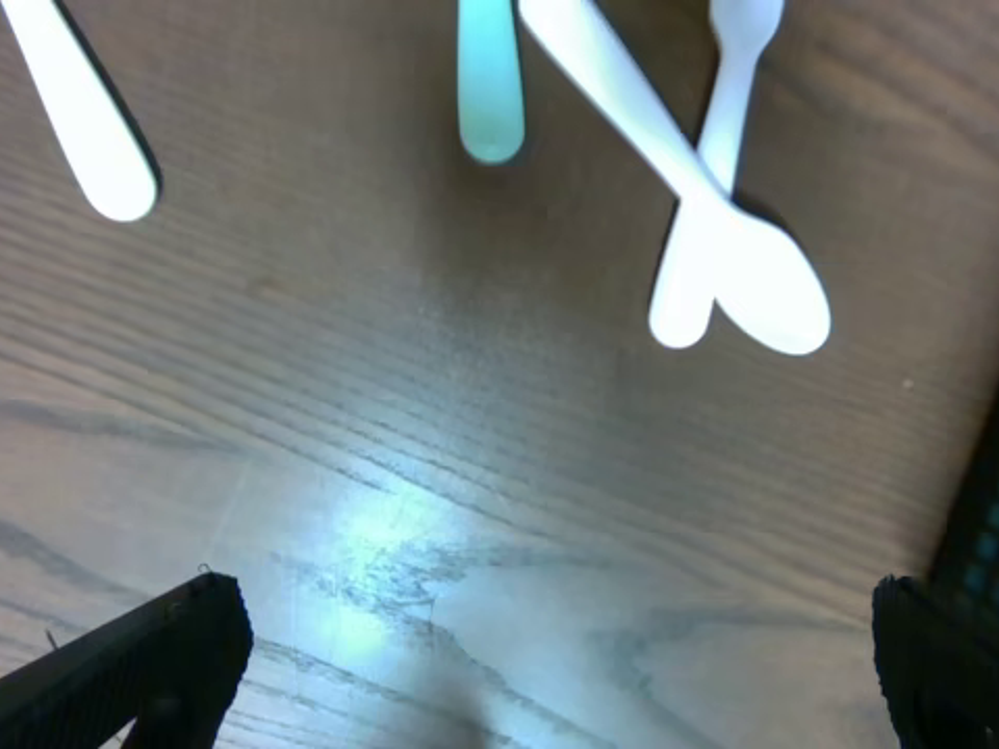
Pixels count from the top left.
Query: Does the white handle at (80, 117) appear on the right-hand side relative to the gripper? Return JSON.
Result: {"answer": false}
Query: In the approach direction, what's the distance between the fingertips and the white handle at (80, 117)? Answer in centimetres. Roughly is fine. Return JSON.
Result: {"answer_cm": 17}
